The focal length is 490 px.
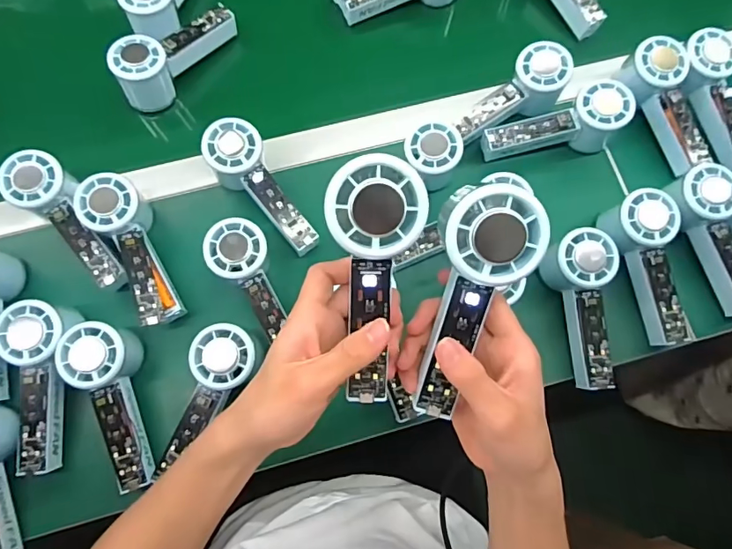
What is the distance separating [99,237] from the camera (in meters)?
0.474

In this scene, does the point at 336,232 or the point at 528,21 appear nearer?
the point at 336,232

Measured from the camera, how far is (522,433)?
0.291 m

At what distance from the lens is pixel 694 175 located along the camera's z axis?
0.492 m

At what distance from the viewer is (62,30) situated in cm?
71.3

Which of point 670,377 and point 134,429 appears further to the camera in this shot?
point 670,377

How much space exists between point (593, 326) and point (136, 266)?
1.445 ft

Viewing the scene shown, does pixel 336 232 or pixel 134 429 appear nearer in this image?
pixel 336 232

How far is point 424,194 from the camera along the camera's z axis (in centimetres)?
27.3

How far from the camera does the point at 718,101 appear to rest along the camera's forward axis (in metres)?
0.542

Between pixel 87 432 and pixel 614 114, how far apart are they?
59.7 cm

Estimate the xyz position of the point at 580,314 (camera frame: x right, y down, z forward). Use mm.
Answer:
(206, 38, 472)

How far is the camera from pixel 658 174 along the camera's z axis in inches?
21.97

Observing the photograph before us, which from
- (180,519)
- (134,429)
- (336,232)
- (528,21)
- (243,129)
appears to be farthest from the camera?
(528,21)

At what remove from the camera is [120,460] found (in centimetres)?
42.3

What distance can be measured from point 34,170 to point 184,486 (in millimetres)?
344

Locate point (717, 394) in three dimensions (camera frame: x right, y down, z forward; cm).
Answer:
(66.9, 22.8, 94.0)

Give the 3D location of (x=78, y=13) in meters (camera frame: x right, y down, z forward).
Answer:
(-0.419, -0.380, 0.712)

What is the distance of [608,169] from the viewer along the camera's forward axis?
56.3 cm

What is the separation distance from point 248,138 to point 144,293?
0.181 meters

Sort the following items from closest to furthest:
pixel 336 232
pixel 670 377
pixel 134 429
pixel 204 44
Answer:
1. pixel 336 232
2. pixel 134 429
3. pixel 204 44
4. pixel 670 377

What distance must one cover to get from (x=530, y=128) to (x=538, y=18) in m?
0.234

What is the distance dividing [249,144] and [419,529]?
0.405m
